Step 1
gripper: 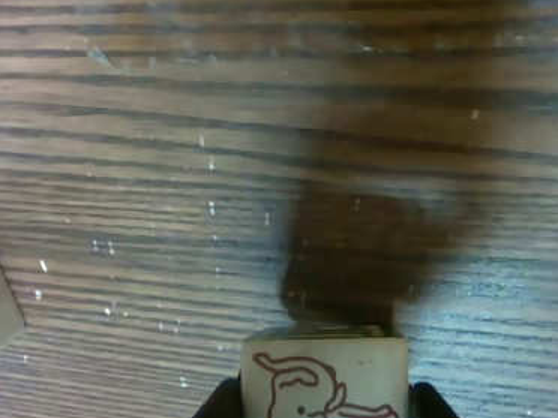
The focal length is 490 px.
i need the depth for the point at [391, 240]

The distance from the camera to the point at [391, 240] comes out to 10.2 cm.

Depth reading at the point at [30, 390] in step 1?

The range from the camera to the point at [30, 390] in step 1 is 15.9 cm.

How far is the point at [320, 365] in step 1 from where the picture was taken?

As far as I can tell, the point at [320, 365] in step 1 is 8.4 cm from the camera.

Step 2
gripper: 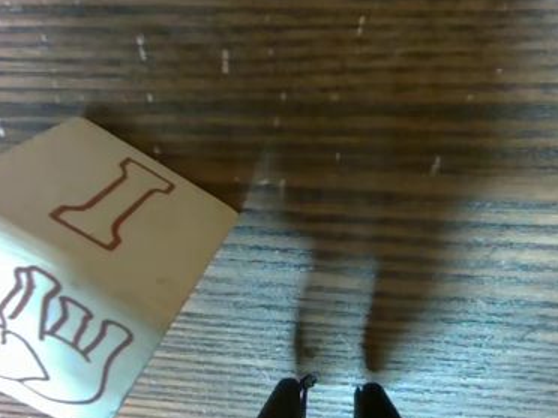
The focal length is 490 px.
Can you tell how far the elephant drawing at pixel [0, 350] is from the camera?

Relative to the camera, the elephant drawing at pixel [0, 350] sits at a depth of 6.8 cm.

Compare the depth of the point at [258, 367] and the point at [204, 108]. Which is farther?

When the point at [258, 367] and the point at [204, 108] are compared by camera distance, the farther is the point at [258, 367].

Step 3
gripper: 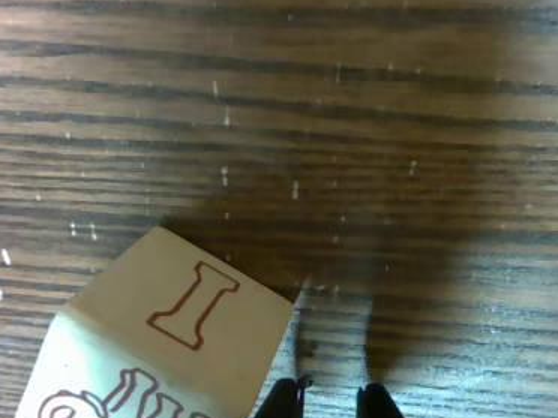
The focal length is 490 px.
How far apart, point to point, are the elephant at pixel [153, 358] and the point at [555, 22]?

The vector from the elephant at pixel [153, 358] to the point at [555, 22] has a length of 7.6 cm.

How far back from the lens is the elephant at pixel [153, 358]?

The photo places the elephant at pixel [153, 358] at a depth of 7.4 cm.

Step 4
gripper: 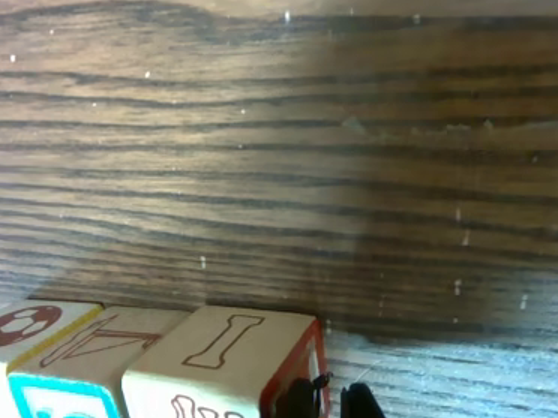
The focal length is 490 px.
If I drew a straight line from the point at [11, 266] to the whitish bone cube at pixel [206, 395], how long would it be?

The straight-line distance between the point at [11, 266] and the whitish bone cube at pixel [206, 395] is 8.9 cm.

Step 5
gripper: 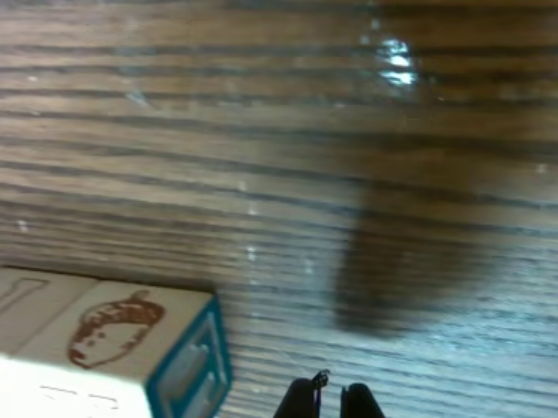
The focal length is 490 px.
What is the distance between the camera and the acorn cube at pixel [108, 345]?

The acorn cube at pixel [108, 345] lies at roughly 10.0 cm from the camera.

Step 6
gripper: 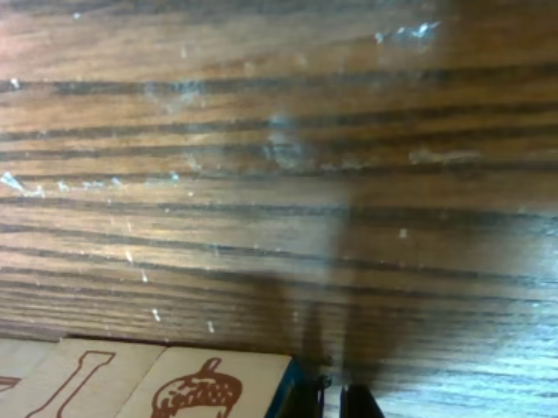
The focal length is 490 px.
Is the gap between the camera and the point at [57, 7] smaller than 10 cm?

Yes

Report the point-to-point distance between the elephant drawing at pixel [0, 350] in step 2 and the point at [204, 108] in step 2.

The real-world distance between the elephant drawing at pixel [0, 350] in step 2 and the point at [204, 108] in step 2 is approximately 4.3 cm.

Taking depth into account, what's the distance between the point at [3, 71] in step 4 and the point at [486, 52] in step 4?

The direct distance between the point at [3, 71] in step 4 and the point at [486, 52] in step 4 works out to 11.1 cm.

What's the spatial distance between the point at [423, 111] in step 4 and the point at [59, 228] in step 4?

As the crow flies, the point at [423, 111] in step 4 to the point at [59, 228] in step 4 is 9.9 cm.

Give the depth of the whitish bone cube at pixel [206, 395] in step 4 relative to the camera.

The distance from the camera to the whitish bone cube at pixel [206, 395] in step 4 is 8.7 cm.

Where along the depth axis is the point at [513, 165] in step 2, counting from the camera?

In camera coordinates, the point at [513, 165] in step 2 has a depth of 7.1 cm.

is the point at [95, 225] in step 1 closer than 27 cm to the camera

Yes

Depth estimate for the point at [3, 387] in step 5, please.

The point at [3, 387] in step 5 has a depth from the camera of 10.2 cm.

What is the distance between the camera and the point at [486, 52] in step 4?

In camera coordinates, the point at [486, 52] in step 4 has a depth of 7.8 cm.

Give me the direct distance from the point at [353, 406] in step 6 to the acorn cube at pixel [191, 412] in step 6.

The real-world distance between the point at [353, 406] in step 6 and the acorn cube at pixel [191, 412] in step 6 is approximately 3.3 cm.

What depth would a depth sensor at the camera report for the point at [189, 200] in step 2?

The point at [189, 200] in step 2 is at a depth of 8.1 cm.

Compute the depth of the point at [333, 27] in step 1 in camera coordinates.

The camera is separated from the point at [333, 27] in step 1 by 8.8 cm.

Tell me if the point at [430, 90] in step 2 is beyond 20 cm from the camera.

No

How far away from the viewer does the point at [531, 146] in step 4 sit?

From where the picture was taken, the point at [531, 146] in step 4 is about 7.9 cm away.

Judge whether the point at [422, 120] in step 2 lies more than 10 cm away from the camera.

No

